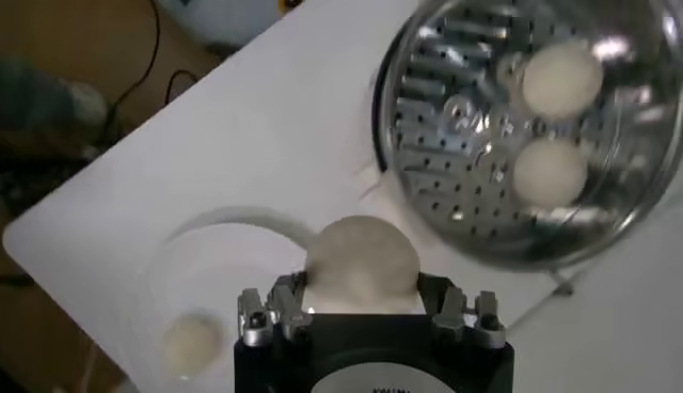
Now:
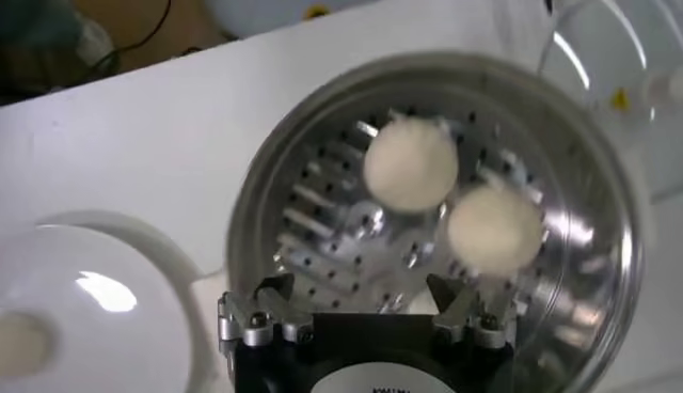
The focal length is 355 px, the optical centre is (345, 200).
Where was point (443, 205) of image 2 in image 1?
[514, 77]
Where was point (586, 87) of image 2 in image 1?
out of view
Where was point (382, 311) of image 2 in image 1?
[496, 179]
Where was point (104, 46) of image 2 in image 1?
[98, 102]
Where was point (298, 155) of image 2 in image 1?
[392, 79]
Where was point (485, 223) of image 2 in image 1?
[559, 71]
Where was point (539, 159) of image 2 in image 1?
[575, 12]
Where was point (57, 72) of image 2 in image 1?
[64, 141]
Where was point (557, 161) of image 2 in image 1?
[593, 5]
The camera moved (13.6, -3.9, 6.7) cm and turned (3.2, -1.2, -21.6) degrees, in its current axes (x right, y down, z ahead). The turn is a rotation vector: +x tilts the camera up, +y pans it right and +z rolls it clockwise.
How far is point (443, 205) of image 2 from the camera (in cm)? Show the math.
Same point in image 1: (514, 77)
Lens distortion: small
Without the rotation = (514, 77) rotated by (-3.2, 1.2, 21.6) degrees = (551, 169)
Disparity in x = 551 - 443 = 108 px
Pixels from centre = 551 - 345 = 206 px
Depth = (focal length * move right - pixels from centre * move ahead) / disparity = (355 * 13.6 - 206 * 6.7) / 108 = (4828 - 1380.2) / 108 = 3447.8 / 108 = 31.9 cm
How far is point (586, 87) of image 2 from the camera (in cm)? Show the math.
Same point in image 1: out of view, so can't triangulate
Estimated depth ≈ 47.8 cm
